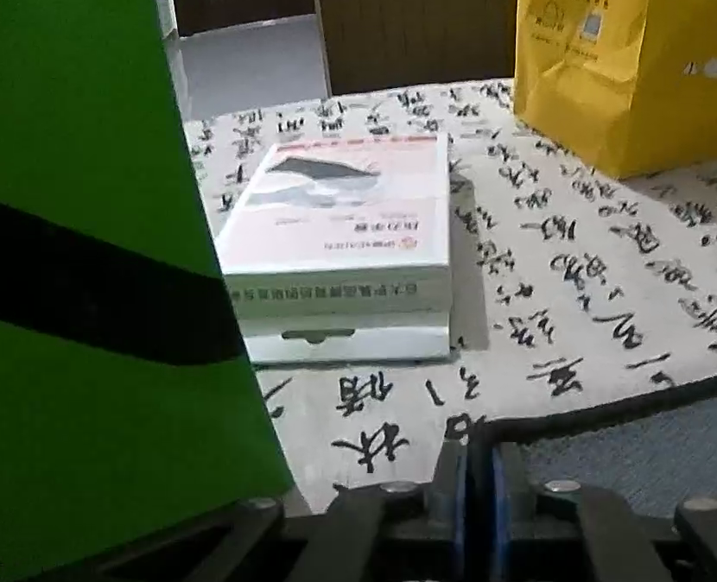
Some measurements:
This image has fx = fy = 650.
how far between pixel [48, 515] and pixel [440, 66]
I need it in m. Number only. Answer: 0.973
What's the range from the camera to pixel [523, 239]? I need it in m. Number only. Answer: 0.280
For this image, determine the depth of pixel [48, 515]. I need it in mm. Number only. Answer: 134
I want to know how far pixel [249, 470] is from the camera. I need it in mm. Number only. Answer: 172
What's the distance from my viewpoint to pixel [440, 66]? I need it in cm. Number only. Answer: 99.2
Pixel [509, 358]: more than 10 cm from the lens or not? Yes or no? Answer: Yes
